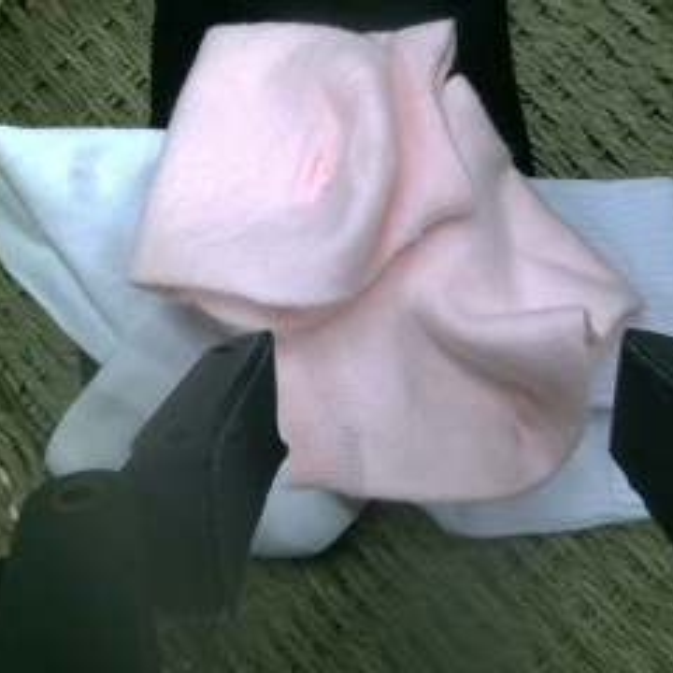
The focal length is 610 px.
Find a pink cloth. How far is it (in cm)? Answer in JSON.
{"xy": [349, 225], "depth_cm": 13.2}
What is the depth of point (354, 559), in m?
0.18
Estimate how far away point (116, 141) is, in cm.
17.5
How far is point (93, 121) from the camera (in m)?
0.21
